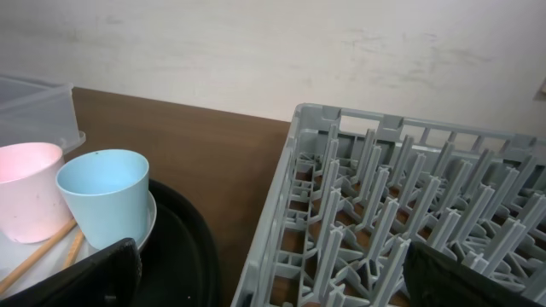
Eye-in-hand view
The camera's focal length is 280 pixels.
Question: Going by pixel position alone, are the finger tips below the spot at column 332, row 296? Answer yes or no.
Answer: No

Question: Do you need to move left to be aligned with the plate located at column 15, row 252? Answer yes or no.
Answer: Yes

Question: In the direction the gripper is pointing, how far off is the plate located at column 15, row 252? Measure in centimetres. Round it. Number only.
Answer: 14

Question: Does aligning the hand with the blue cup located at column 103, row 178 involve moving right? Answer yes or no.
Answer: No

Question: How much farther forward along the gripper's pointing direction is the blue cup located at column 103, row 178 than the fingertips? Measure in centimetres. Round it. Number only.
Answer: 19

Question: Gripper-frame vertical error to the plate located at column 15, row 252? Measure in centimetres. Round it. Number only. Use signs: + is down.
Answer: 14

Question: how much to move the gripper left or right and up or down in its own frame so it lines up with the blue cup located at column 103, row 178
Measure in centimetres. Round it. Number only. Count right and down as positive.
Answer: [-19, 8]

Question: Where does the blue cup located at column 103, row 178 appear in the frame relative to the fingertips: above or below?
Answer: Above

